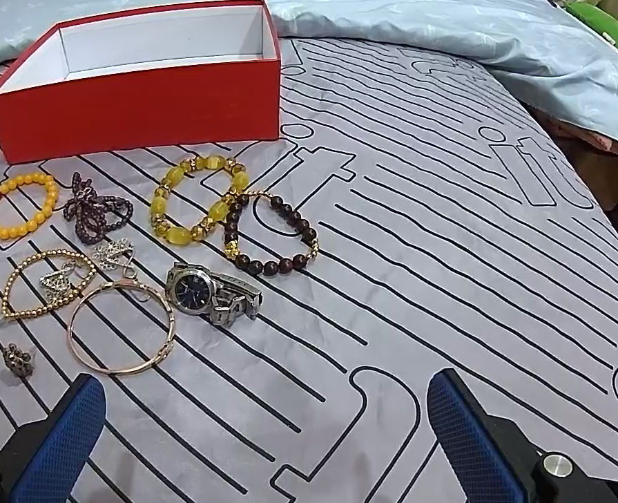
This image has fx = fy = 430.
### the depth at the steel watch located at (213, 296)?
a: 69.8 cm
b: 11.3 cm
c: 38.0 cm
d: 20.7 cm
d

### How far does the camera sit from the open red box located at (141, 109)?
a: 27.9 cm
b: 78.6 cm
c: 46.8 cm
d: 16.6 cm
a

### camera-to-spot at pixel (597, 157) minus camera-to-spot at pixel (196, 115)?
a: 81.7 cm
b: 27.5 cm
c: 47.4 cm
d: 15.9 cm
b

